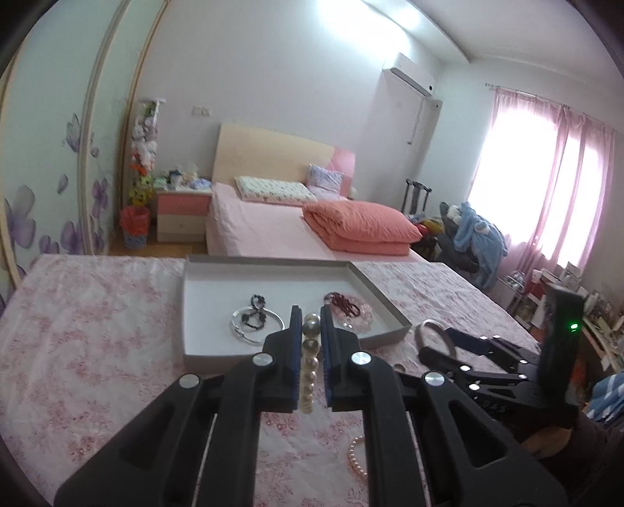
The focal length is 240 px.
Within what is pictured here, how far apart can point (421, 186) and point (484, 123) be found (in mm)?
1263

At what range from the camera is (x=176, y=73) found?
4.481 feet

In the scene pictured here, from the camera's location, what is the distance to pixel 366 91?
2219 millimetres

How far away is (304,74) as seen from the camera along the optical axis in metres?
1.867

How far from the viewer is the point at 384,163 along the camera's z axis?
283.0 centimetres

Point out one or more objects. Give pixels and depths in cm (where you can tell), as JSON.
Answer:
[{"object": "pink bed", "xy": [273, 230], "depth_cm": 142.4}, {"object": "white pearl strand", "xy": [310, 353]}]

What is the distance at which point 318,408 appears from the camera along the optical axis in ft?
0.729

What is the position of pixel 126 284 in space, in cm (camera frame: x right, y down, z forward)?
(-28.9, 4.6, 29.2)

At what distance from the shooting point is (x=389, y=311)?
39.6 cm

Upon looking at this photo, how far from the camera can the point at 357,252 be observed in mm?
1454

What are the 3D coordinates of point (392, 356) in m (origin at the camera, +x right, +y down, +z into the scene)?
(0.123, 0.153, 0.323)

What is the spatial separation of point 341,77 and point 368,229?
72.44 inches

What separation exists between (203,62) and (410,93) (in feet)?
8.187

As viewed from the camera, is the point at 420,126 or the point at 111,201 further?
the point at 420,126

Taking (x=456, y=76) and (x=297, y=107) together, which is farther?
(x=456, y=76)

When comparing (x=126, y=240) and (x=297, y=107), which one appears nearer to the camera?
(x=126, y=240)

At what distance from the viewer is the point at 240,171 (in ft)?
6.691

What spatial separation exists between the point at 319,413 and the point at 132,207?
2.050m
